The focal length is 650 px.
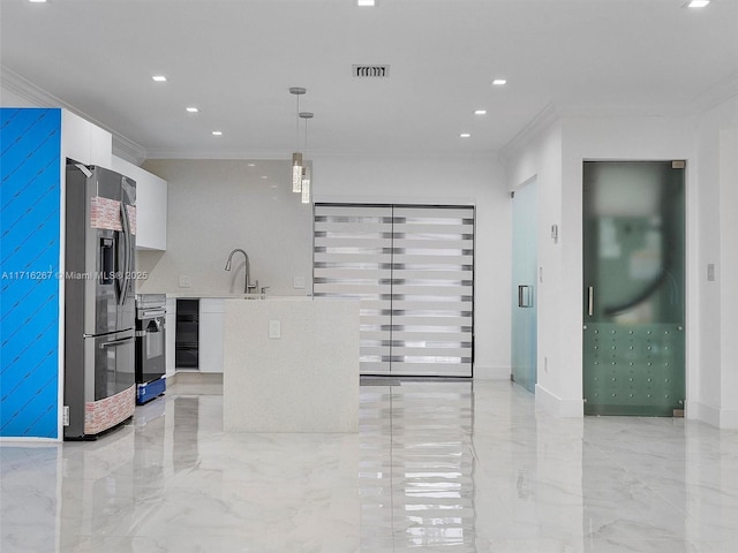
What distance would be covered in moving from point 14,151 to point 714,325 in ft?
17.9

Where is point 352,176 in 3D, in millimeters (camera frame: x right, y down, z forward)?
(-200, -1194, 7832)

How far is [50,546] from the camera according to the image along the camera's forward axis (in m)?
2.70

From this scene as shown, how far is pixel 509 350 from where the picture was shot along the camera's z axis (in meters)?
7.81

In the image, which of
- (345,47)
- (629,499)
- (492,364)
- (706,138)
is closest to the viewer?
(629,499)

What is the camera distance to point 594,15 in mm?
3781

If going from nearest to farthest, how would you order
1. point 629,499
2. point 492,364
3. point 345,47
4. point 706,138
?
point 629,499
point 345,47
point 706,138
point 492,364

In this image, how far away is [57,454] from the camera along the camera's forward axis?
4.18 meters

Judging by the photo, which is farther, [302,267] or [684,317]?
[302,267]

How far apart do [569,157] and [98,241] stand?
385cm

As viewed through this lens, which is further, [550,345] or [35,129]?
[550,345]

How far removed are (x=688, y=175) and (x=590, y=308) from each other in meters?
1.42

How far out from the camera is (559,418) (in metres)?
5.54

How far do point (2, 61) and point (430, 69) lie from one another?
307cm

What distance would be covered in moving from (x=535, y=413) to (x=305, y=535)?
11.2 feet

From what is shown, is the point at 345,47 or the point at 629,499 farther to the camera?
the point at 345,47

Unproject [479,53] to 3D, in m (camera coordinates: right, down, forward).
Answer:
(0.75, -1.51, 4.43)

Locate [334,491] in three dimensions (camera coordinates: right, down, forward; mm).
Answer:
(-180, 1138, 3463)

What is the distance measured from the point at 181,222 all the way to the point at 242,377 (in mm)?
3577

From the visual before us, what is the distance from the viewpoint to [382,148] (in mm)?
7555

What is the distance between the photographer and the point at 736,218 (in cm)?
529

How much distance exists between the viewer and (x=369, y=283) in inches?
311

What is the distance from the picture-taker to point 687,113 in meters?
5.62
